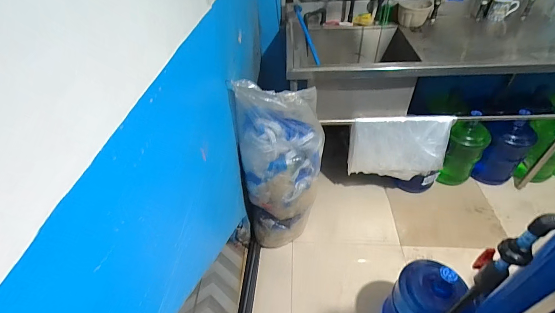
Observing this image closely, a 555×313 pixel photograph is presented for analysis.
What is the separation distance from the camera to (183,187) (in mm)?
667

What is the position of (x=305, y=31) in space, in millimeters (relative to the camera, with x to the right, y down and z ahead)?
(147, -642, 1527)

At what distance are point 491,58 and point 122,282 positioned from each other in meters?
2.110

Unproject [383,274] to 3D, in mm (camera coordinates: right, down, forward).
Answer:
(518, 576, 1450)

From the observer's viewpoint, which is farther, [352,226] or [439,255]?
[352,226]

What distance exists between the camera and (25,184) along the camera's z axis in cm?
31.8

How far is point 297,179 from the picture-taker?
1263 mm

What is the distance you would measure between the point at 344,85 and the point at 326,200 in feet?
2.406

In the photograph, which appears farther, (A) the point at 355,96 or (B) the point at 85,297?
(A) the point at 355,96

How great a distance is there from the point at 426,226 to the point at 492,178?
558 millimetres

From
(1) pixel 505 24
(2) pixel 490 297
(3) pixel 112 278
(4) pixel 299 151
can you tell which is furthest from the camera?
(1) pixel 505 24

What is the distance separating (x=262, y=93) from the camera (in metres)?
1.060

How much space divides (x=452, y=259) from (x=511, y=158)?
0.738 meters

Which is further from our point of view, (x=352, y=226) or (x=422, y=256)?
(x=352, y=226)

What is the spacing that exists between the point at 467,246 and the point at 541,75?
112.3cm

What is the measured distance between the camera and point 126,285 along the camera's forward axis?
45.6 cm

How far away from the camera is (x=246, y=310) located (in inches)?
52.77

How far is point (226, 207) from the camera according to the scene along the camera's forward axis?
1.023 meters

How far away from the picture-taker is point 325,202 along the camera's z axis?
72.54 inches

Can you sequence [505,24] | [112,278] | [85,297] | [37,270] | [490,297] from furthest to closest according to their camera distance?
[505,24] → [490,297] → [112,278] → [85,297] → [37,270]

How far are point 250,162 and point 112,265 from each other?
82.3 centimetres

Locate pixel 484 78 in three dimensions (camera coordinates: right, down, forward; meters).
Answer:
(1.247, -0.469, 1.781)

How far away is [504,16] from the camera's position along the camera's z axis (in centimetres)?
158.5
